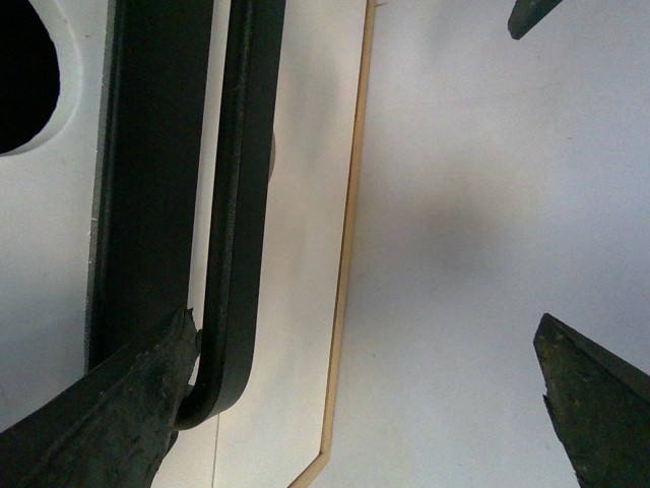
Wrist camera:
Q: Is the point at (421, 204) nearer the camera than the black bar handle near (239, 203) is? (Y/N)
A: N
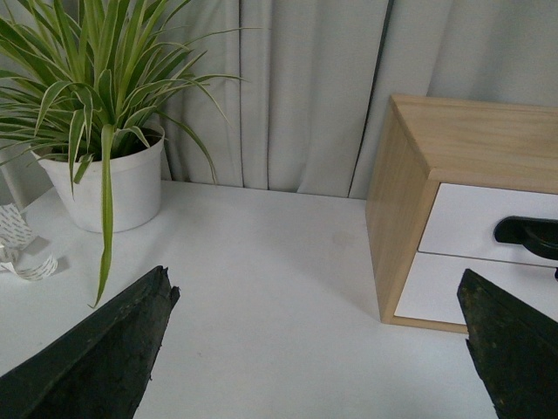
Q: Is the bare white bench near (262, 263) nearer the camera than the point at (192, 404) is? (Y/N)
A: N
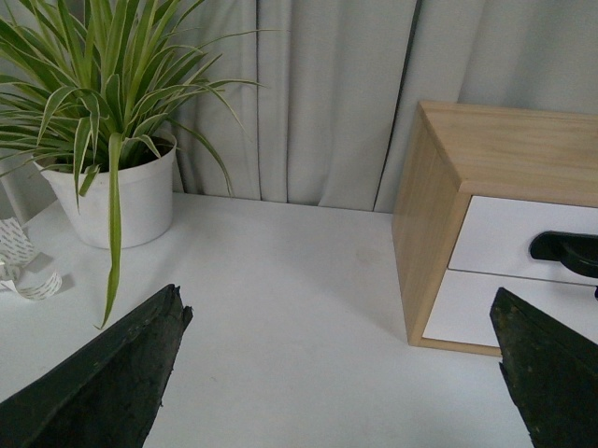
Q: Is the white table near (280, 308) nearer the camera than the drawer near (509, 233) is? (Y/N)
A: N
